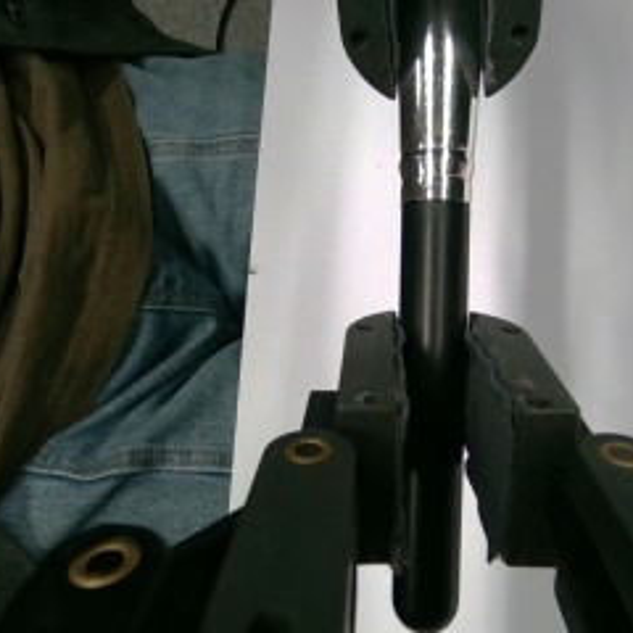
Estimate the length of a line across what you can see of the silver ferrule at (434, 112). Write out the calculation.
Real size ≈ 1.1 cm
Opposite edges: (402, 112), (473, 112)
Apparent size = 473 - 402 = 71 px
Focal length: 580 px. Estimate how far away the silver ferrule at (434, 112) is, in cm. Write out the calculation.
Depth = focal length * real size / apparent size = 580 * 1.1 / 71 = 9.0 cm
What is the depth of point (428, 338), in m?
0.091
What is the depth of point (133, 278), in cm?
28.8
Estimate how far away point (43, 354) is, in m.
0.267
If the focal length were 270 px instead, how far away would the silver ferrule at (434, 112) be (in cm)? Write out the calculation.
Depth = focal length * real size / apparent size = 270 * 1.1 / 71 = 4.2 cm
